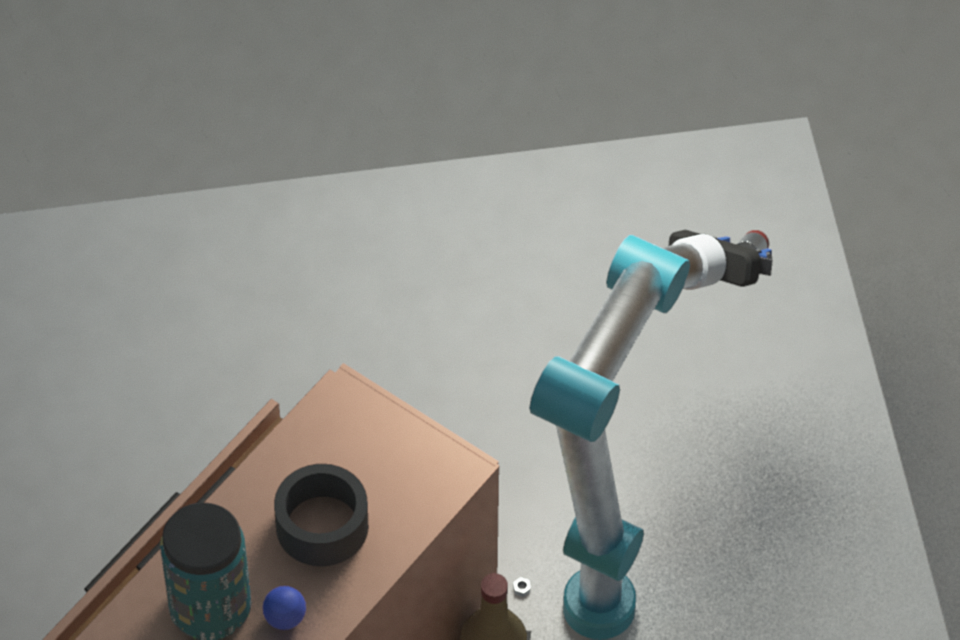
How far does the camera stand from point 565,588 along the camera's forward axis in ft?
13.137

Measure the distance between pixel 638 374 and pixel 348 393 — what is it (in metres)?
0.645

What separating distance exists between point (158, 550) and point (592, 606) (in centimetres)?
59.5

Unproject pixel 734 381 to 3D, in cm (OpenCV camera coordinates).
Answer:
(32.4, 7.8, 421.8)

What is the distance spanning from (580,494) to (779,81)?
81.65 inches

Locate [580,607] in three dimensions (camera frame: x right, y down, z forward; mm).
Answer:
(121, 346, 3986)

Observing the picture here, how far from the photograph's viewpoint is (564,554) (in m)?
3.901

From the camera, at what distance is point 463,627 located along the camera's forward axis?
12.434 feet

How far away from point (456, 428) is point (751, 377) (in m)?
0.384

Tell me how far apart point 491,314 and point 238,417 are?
35.8cm

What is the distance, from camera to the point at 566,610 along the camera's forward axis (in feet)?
13.096

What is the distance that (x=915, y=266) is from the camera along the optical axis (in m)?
5.414

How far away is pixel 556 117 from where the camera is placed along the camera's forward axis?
220.08 inches

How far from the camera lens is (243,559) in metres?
3.420

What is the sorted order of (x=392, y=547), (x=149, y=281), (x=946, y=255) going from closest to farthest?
(x=392, y=547)
(x=149, y=281)
(x=946, y=255)

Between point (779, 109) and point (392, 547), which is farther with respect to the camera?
point (779, 109)

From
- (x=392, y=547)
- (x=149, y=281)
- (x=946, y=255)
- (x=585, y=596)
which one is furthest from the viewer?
(x=946, y=255)

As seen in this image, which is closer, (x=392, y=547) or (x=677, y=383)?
(x=392, y=547)

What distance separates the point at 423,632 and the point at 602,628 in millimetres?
343

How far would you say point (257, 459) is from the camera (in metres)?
3.631

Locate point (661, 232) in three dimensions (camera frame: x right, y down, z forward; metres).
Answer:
(0.239, -0.115, 4.354)

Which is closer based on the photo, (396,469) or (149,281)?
(396,469)

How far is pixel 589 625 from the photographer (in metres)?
3.975
